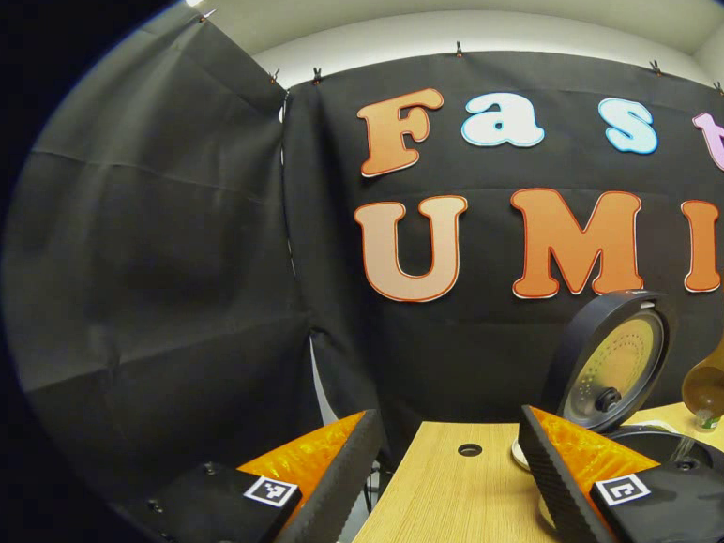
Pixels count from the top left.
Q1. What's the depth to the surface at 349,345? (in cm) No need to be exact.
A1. Close to 95 cm.

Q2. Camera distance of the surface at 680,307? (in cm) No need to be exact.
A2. 46 cm, roughly.

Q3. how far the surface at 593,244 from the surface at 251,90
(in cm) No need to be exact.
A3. About 120 cm apart.

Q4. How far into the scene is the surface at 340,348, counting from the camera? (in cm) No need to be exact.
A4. Roughly 95 cm from the viewpoint.

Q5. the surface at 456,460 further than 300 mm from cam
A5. Yep.

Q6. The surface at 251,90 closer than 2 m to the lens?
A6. Yep.

